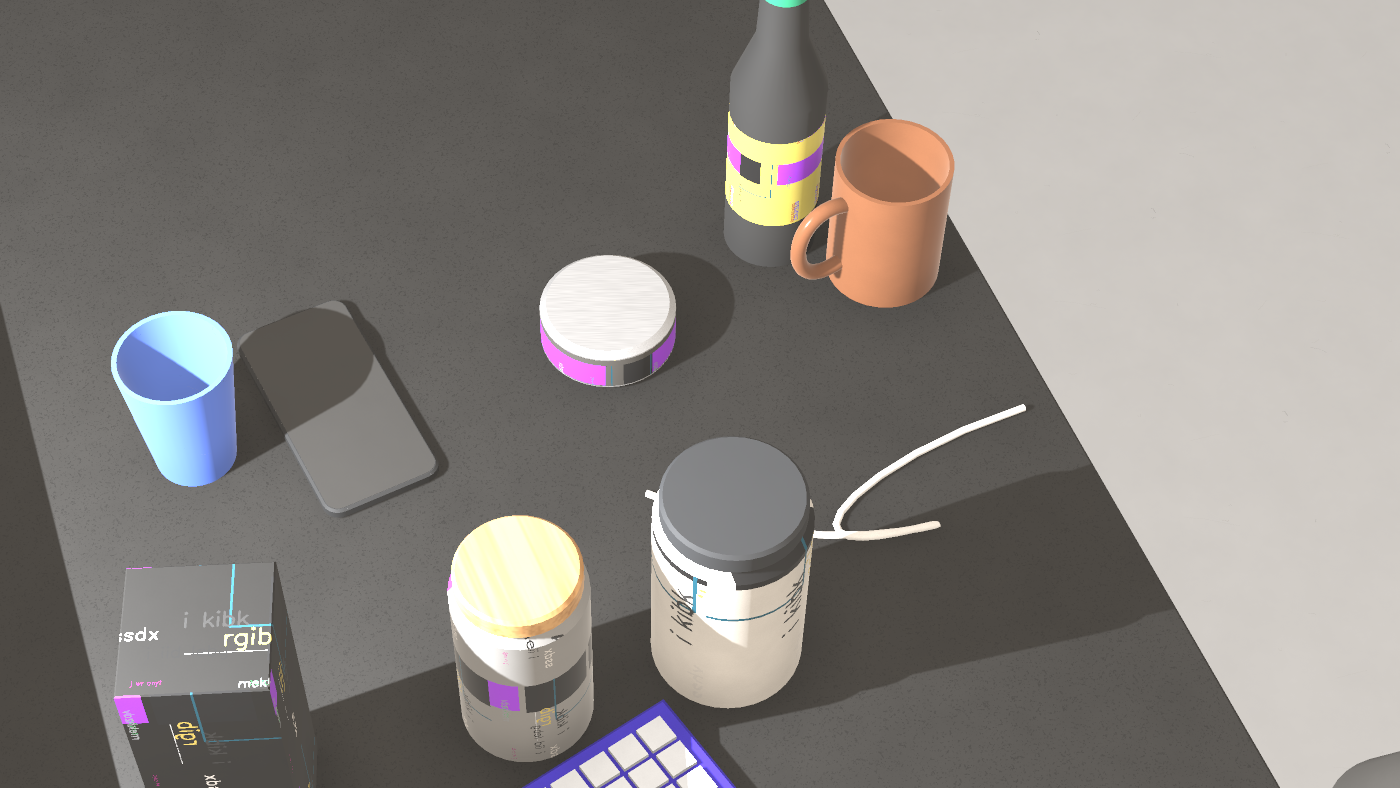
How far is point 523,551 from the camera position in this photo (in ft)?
3.96

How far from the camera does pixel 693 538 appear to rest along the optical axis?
3.949 ft

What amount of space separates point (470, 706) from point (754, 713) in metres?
0.16

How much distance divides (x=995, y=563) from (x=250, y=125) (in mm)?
592

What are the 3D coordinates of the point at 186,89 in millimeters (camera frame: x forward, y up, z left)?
(1604, 209, 352)

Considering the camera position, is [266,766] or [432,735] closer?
[266,766]

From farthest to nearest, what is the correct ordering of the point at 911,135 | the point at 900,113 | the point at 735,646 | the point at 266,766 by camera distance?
the point at 900,113
the point at 911,135
the point at 735,646
the point at 266,766

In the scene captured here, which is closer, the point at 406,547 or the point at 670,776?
the point at 670,776

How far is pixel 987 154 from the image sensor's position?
262.5cm

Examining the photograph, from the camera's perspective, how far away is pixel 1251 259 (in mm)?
2538

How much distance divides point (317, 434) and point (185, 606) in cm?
29.8

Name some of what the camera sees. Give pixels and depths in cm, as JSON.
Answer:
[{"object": "cup", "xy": [176, 372], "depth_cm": 139.4}]

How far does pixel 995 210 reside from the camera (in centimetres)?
257.4

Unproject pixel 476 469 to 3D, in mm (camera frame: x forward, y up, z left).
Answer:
(1415, -46, 135)

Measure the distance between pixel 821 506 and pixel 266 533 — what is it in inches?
13.01

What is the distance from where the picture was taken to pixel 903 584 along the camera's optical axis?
4.498 ft

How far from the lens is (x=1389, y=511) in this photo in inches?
92.08

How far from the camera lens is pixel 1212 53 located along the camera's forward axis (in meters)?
2.73
